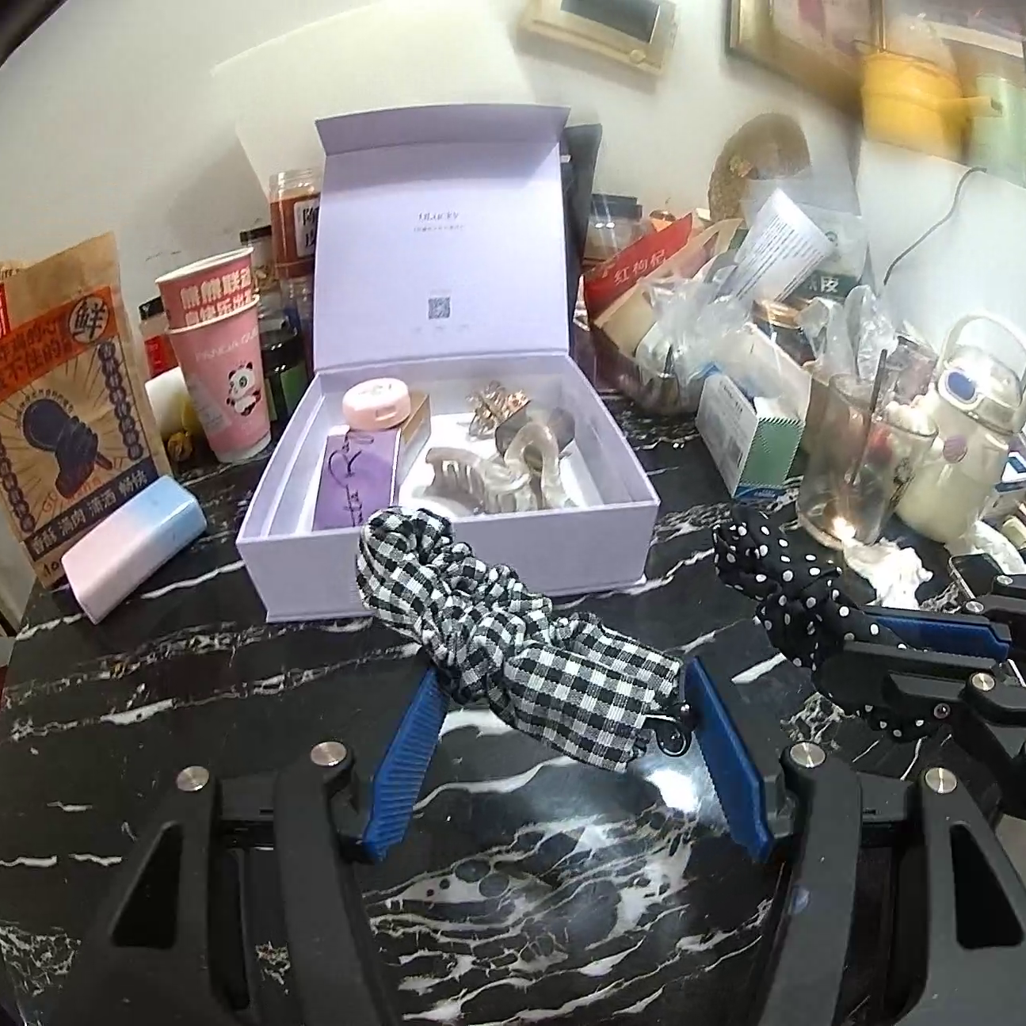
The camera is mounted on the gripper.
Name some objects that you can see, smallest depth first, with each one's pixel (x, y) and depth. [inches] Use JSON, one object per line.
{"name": "pink round container", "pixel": [202, 291], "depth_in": 10.0}
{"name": "purple small box", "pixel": [357, 476], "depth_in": 10.8}
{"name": "hair claw clip", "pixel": [490, 486], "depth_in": 11.3}
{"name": "pink paper cup", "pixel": [219, 359], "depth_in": 11.6}
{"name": "pink round container", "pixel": [378, 404], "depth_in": 12.2}
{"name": "hair claw clip", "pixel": [533, 450], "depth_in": 12.4}
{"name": "green white box", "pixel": [753, 445], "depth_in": 12.9}
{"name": "lavender gift box", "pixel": [440, 264], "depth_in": 14.4}
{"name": "hair claw clip", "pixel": [493, 403], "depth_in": 15.2}

